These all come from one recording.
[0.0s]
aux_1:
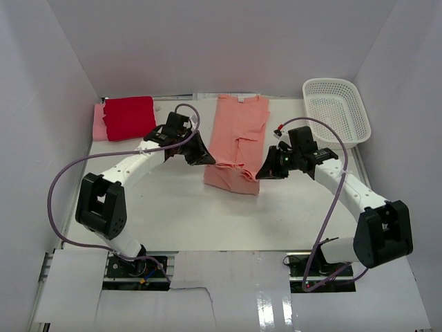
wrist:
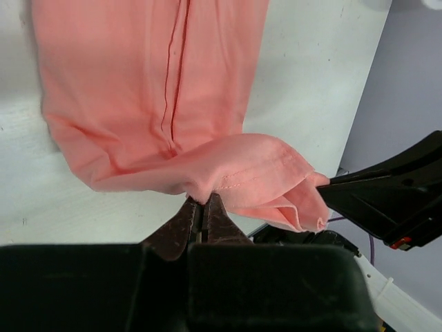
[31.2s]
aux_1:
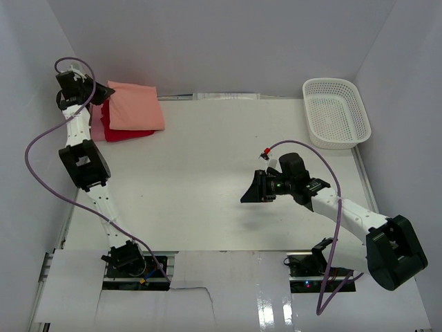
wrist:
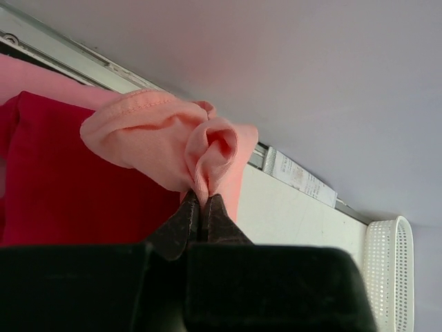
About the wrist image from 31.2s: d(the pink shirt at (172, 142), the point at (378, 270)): 33.0 inches
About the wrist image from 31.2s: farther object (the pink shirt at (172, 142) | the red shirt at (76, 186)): the red shirt
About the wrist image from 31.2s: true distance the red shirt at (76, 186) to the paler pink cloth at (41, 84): 4.2 inches
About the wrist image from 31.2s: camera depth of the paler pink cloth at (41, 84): 9.3 inches
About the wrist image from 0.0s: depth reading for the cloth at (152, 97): 9.9 inches
